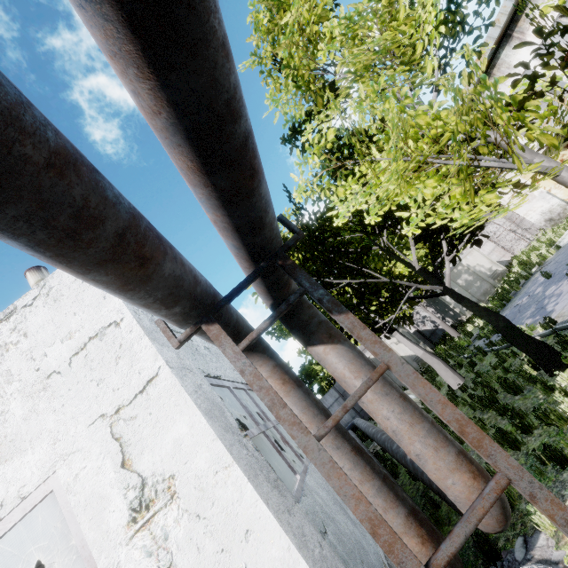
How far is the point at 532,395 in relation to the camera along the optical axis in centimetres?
717

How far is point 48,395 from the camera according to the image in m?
4.07

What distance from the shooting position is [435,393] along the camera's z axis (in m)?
2.34

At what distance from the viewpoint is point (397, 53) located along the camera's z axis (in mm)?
4074

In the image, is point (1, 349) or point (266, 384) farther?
point (1, 349)

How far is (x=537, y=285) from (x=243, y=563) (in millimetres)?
17409

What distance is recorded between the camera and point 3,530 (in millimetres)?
3529

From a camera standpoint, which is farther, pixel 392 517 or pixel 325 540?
pixel 325 540

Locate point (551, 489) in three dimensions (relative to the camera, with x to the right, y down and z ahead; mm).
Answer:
(4383, 3366, 4652)

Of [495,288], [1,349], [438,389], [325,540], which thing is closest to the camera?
[325,540]

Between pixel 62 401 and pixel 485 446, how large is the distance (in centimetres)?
503

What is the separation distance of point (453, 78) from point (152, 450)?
5588mm

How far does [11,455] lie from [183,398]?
245 centimetres

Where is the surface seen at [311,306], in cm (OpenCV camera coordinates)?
(43, 36, 454)

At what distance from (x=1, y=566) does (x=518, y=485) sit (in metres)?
15.1

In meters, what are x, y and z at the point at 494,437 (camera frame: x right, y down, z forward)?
(4.86, 3.53, 6.55)

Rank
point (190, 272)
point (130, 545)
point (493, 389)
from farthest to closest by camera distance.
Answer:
point (493, 389), point (130, 545), point (190, 272)

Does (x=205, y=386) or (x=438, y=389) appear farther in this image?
(x=438, y=389)

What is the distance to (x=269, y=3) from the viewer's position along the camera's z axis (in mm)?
5340

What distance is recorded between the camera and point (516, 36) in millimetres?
15820

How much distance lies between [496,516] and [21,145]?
17.6 feet

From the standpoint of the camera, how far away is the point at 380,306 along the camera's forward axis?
797 cm

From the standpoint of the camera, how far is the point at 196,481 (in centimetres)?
342
